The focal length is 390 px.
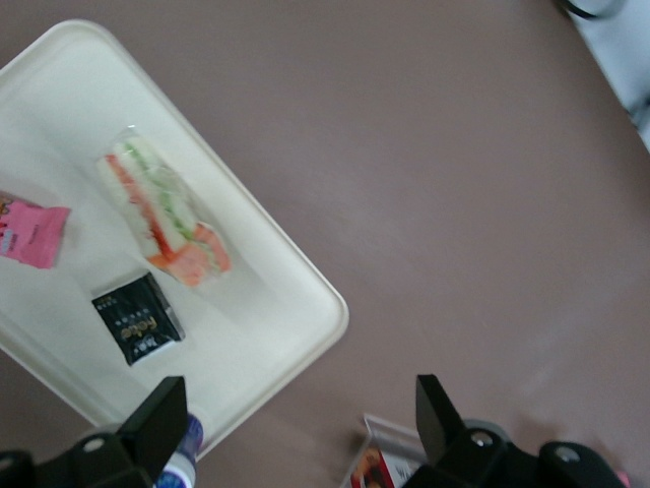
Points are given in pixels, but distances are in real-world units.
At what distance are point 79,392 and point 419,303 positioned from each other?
1.180ft

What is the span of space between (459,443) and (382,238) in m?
0.32

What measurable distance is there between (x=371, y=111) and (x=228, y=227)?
18.2cm

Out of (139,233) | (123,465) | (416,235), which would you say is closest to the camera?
(123,465)

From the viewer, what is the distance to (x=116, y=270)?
0.37m

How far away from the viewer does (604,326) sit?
0.47 meters

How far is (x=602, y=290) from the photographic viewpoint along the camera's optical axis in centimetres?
46.6

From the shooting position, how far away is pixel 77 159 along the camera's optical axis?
353mm

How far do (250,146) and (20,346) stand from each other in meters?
0.29

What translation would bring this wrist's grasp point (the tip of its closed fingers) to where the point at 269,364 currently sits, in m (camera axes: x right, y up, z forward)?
(-0.053, -0.073, 0.256)

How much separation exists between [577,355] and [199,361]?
0.44 m

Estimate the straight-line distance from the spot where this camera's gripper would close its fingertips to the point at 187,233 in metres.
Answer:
0.23

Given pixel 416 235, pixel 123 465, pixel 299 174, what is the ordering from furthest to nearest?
1. pixel 416 235
2. pixel 299 174
3. pixel 123 465

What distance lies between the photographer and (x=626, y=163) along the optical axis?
44.4 centimetres

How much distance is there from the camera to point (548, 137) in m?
0.42

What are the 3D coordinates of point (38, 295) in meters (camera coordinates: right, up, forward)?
(-0.274, -0.048, 0.365)

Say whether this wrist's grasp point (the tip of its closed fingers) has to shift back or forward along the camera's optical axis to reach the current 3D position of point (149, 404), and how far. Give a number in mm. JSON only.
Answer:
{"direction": "back", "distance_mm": 37}

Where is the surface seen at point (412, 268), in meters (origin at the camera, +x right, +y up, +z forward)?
(0.090, -0.026, 0.423)

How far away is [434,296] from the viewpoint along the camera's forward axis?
43.2 cm

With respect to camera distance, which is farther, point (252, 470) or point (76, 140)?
point (252, 470)

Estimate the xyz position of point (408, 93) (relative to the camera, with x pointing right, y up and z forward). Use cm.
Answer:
(8.0, 15.3, 39.3)

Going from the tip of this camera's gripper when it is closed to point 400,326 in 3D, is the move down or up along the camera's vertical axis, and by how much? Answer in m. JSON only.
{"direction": "down", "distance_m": 0.037}

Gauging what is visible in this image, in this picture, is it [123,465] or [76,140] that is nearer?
[123,465]

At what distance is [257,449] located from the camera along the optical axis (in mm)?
425

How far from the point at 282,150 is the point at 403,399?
304mm

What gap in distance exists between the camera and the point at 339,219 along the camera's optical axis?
1.316 ft
